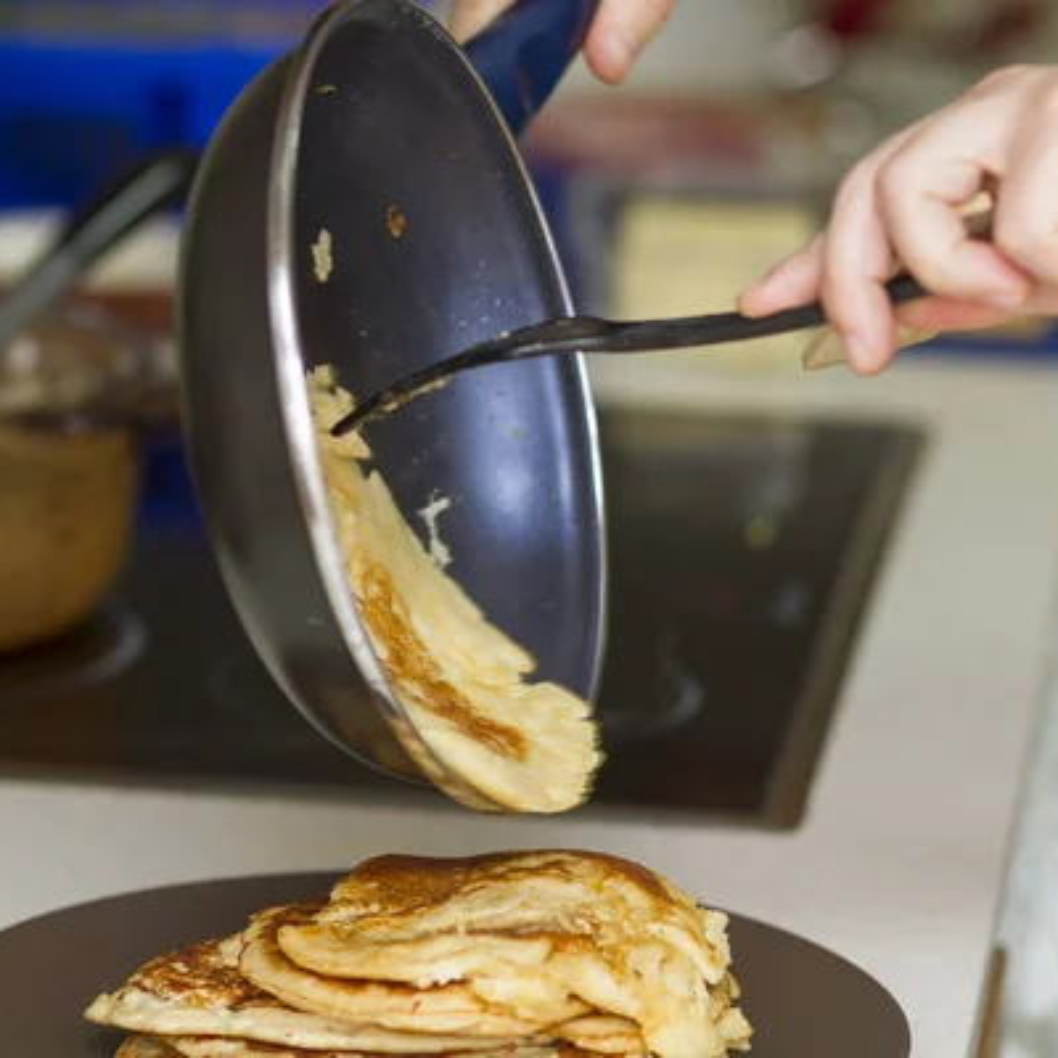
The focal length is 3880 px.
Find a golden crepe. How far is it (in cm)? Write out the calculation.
Pixel: (448, 644)
Edges: (310, 374), (559, 808)
Size in pixels = √((559 − 310)² + (808 − 374)²) = 500 px
Actual size ≈ 17.0 cm
Depth = focal length × actual size ÷ size in pixels = 3880 × 17.0 ÷ 500 = 131.9 cm
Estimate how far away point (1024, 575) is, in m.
1.958
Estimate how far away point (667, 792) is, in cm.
155.5
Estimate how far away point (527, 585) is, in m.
1.384
